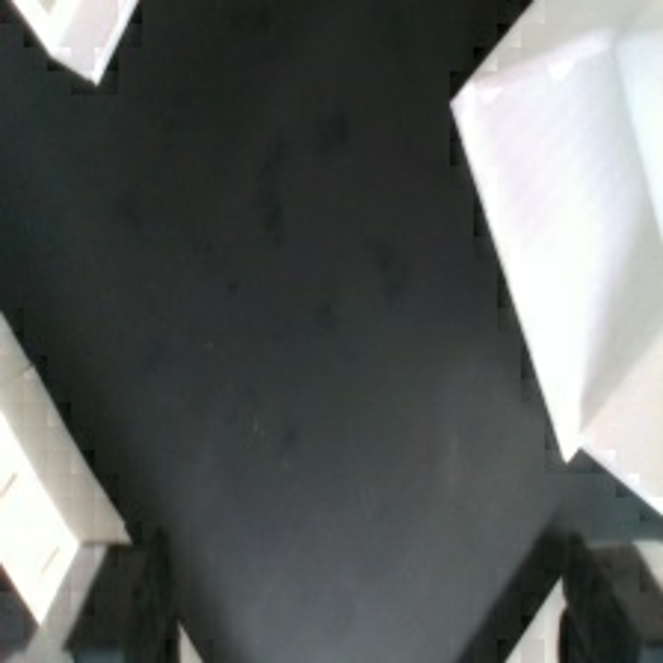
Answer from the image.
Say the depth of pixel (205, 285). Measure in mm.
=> It's 192 mm away.
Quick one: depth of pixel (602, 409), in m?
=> 0.228 m or so.
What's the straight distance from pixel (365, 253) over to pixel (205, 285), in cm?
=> Estimated: 6.8 cm.
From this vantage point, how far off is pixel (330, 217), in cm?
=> Around 19.9 cm.
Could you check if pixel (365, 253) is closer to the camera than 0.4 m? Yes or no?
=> yes
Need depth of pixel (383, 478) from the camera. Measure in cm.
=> I'd estimate 21.5 cm.
